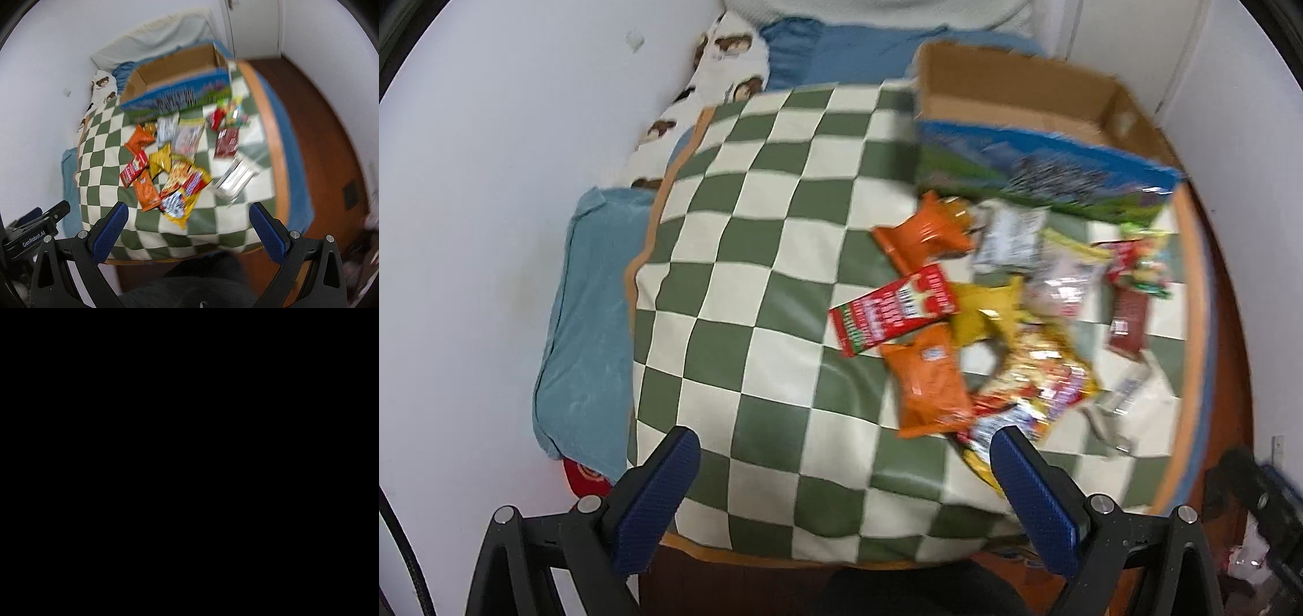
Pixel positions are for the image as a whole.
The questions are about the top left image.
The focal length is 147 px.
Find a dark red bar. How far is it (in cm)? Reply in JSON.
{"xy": [226, 142], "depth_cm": 35.3}
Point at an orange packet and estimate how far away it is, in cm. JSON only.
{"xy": [147, 189], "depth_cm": 38.2}
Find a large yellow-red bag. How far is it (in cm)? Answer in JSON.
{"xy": [185, 189], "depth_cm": 35.0}
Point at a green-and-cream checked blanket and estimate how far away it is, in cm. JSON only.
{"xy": [106, 170], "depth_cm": 45.5}
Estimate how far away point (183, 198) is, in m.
0.348
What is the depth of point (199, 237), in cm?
34.2
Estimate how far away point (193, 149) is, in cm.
36.3
